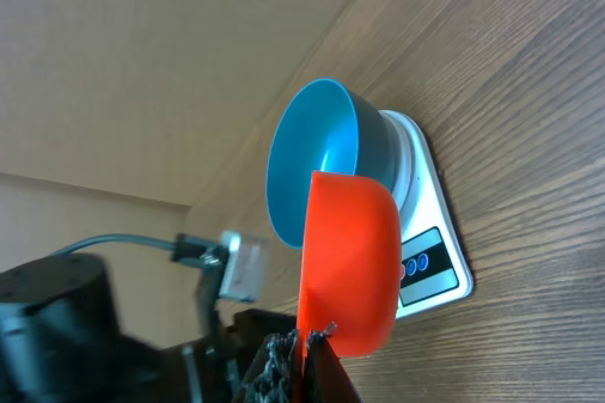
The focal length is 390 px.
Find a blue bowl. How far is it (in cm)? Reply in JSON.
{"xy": [331, 139], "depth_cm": 43.8}
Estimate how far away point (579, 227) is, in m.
0.263
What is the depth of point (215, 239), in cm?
85.9
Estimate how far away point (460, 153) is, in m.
0.351
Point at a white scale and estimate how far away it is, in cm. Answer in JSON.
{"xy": [435, 282], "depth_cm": 33.6}
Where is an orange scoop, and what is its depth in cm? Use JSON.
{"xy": [350, 252], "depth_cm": 10.7}
